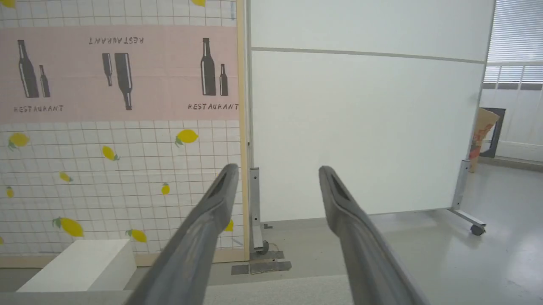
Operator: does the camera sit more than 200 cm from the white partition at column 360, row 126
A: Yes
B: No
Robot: B
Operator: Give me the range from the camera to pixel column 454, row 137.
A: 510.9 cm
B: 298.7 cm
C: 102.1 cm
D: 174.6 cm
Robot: C
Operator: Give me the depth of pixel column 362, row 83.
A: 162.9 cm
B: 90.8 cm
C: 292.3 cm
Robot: B
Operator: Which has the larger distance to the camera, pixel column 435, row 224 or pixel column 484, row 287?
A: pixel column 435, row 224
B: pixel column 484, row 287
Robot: A
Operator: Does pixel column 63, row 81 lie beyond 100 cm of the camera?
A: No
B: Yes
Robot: A
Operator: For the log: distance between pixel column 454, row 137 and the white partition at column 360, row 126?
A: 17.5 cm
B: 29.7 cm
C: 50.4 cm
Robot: C
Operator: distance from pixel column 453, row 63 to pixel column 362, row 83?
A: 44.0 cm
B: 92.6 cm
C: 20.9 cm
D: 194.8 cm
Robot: A
